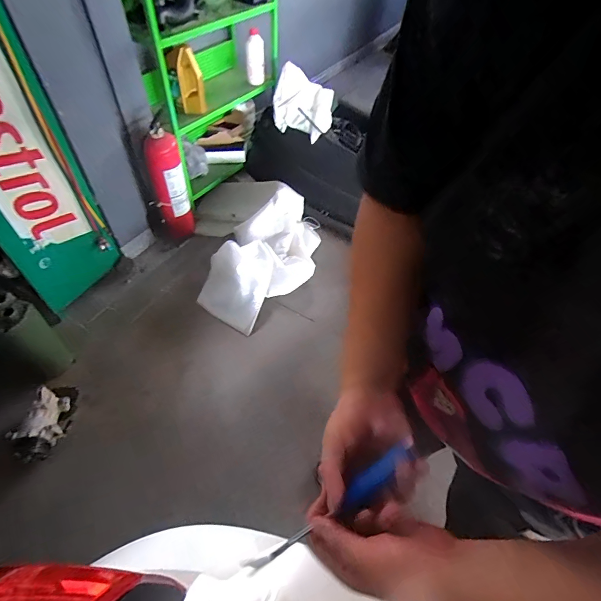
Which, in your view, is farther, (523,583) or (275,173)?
(275,173)

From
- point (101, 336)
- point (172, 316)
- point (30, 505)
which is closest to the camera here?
point (30, 505)

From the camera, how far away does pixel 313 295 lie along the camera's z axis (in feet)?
5.690

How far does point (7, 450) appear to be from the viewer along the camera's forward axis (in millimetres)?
1278

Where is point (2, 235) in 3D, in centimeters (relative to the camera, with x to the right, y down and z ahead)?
(-102.8, -22.3, 125.9)

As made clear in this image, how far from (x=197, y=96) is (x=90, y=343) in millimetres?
1292

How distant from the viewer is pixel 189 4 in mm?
1669

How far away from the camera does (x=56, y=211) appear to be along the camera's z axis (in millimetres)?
1369

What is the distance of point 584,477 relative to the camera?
0.253m

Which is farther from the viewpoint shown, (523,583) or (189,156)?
(189,156)

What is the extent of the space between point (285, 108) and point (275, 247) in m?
0.807

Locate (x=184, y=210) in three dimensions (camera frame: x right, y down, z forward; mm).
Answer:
(-586, -454, 1842)

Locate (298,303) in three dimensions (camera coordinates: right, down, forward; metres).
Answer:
(-0.008, 0.014, 1.708)

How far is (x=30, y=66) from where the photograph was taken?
1.134 m

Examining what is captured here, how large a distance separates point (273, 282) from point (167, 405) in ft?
2.211

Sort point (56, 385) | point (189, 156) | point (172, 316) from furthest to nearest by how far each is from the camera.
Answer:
point (189, 156)
point (172, 316)
point (56, 385)

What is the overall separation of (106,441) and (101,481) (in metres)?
0.142

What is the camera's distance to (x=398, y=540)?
0.338 meters

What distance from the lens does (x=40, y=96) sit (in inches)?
47.58

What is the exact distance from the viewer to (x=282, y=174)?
2051mm

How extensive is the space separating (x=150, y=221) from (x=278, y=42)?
1.311 meters

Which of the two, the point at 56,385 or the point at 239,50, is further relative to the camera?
the point at 239,50

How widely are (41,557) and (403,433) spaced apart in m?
1.499
